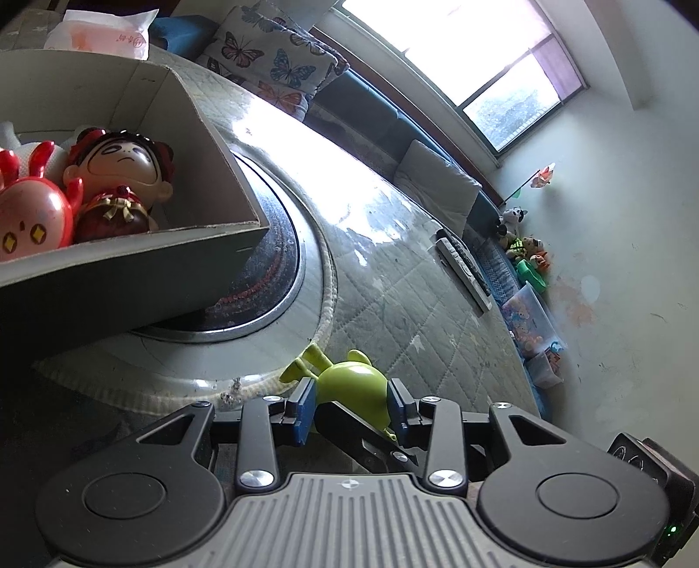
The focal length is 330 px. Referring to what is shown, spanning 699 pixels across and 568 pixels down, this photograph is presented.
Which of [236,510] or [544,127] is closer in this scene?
[236,510]

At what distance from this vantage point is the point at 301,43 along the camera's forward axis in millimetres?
1118

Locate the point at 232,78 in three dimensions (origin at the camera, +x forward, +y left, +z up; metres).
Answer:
(1.084, 0.519, 0.982)

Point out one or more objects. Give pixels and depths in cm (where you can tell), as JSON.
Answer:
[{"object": "black round hotplate", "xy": [271, 271], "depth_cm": 24.5}, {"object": "red-haired doll", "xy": [122, 174], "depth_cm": 12.2}, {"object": "grey cardboard box", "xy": [130, 258], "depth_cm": 9.1}, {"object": "pink-red round toy", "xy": [31, 218]}, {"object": "white packet", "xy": [104, 32]}]

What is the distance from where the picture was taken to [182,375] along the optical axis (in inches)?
5.87

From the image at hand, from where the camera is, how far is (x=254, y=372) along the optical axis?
0.181m

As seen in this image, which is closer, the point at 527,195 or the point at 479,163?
the point at 527,195

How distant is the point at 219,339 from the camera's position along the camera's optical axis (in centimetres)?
18.0

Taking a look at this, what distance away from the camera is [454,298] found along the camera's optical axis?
478 millimetres

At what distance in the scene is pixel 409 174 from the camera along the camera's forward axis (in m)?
1.813

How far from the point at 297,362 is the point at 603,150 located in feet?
9.523

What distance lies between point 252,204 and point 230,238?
29mm

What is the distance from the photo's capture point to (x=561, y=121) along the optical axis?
7.165 ft

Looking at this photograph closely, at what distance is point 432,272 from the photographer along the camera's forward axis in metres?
0.472

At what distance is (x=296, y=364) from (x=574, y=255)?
2329mm

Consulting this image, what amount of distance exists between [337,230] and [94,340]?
26.8 centimetres

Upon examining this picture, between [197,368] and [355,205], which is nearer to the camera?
[197,368]

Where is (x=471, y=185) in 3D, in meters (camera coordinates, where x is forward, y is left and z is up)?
(1.922, -0.780, 0.780)
